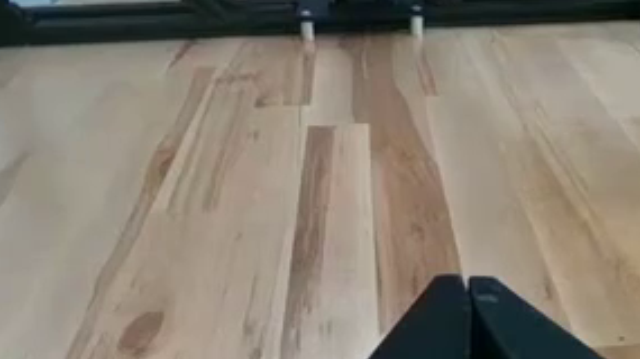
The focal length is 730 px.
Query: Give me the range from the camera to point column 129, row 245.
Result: Roughly 422 millimetres.
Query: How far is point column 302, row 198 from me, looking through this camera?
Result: 454 millimetres from the camera.
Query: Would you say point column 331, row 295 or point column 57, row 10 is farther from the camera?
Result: Point column 57, row 10, I'd say.
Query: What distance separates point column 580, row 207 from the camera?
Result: Around 413 millimetres.
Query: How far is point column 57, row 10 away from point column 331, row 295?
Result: I'd say 581 millimetres.
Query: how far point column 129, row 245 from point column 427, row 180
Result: Best guess: 183 millimetres.
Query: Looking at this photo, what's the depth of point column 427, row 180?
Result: I'd say 460 millimetres.
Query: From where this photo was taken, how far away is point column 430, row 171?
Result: Point column 430, row 171 sits about 469 millimetres away.
